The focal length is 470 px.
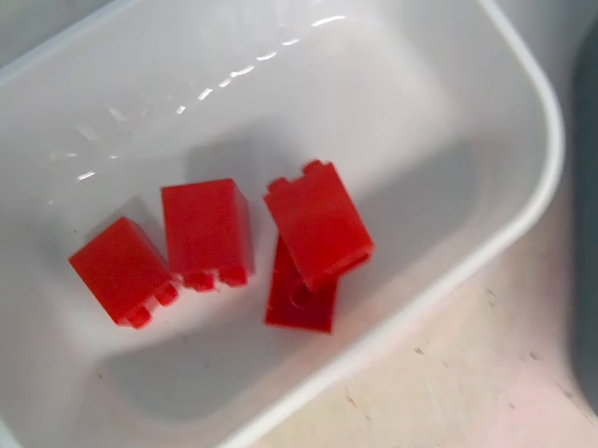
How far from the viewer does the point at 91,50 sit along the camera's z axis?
0.22m

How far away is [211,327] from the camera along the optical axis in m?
0.24

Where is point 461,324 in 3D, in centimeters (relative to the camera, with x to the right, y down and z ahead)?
(8.5, 5.0, 23.1)

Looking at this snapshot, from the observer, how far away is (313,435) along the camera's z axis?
0.23m

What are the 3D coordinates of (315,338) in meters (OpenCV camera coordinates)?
(0.010, 0.055, 0.235)

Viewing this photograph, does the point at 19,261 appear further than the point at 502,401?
Yes

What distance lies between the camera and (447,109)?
0.25m

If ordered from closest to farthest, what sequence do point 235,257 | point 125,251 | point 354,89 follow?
1. point 235,257
2. point 125,251
3. point 354,89

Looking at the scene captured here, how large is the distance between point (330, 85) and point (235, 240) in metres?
0.10

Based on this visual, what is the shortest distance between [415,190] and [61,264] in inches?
7.12

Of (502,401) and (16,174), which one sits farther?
(16,174)

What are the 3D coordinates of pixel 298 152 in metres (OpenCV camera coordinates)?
(0.002, -0.034, 0.257)

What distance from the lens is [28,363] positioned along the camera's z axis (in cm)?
22.1

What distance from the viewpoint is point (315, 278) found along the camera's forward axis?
189mm

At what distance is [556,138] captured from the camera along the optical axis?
182 millimetres

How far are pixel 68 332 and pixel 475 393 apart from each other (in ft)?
0.67

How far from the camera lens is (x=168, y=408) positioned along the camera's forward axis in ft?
0.78

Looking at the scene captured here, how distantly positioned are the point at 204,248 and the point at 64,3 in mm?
162

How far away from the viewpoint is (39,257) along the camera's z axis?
25.6cm

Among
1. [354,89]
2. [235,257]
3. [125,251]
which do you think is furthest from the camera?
[354,89]

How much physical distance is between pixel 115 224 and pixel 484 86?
0.19 meters

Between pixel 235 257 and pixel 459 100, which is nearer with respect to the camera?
pixel 235 257

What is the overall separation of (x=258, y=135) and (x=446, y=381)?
156 mm
